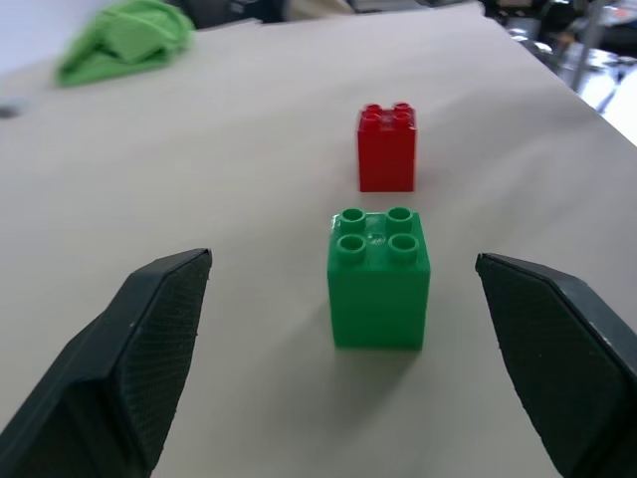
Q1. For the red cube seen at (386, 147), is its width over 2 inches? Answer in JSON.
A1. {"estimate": false}

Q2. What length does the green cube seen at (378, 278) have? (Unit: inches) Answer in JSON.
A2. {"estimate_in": 2.0}

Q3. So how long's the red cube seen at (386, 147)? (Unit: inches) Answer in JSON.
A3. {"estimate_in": 1.9}

